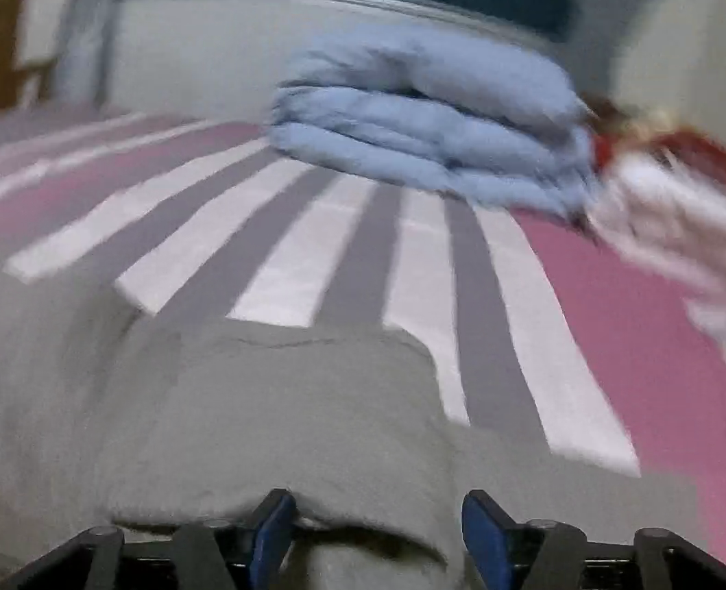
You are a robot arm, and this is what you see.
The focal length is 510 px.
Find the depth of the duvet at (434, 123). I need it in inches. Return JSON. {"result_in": 30}
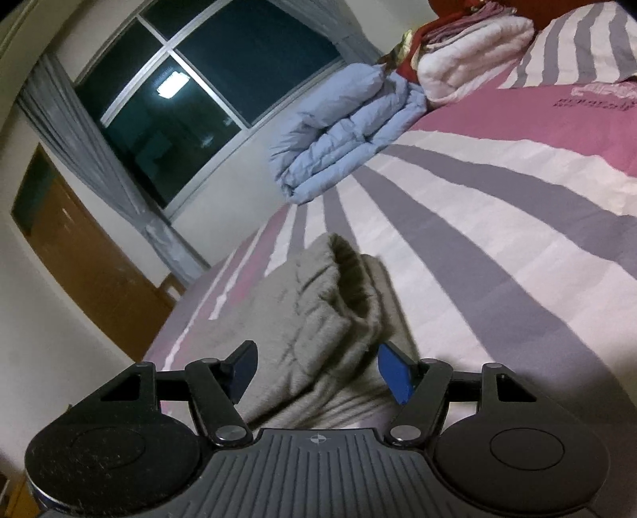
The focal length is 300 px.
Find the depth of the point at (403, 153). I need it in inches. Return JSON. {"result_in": 23}
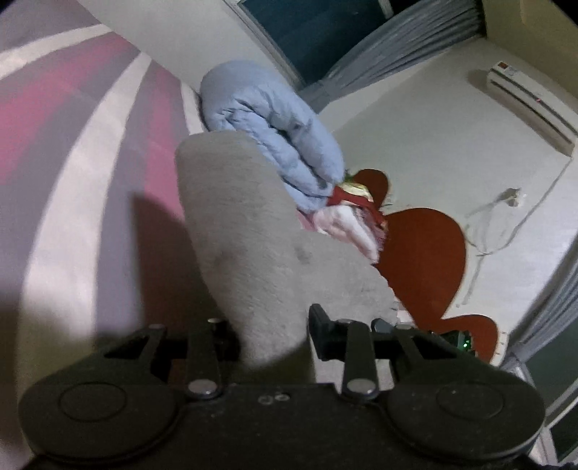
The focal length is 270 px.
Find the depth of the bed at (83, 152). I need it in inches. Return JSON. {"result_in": 8}
